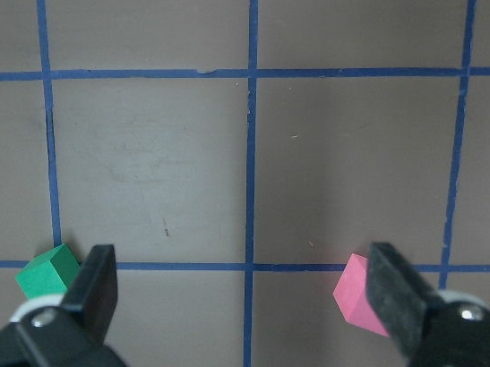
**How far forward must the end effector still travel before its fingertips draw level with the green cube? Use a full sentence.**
In the gripper's forward direction, the gap from the tips to the green cube measures 28.6 cm.

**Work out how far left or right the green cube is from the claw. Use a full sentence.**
In the left-right direction, the green cube is displaced from the claw by 20.3 cm to the left.

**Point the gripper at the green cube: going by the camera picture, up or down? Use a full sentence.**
To aim directly at the green cube, the end effector must shift, in its own camera frame, down.

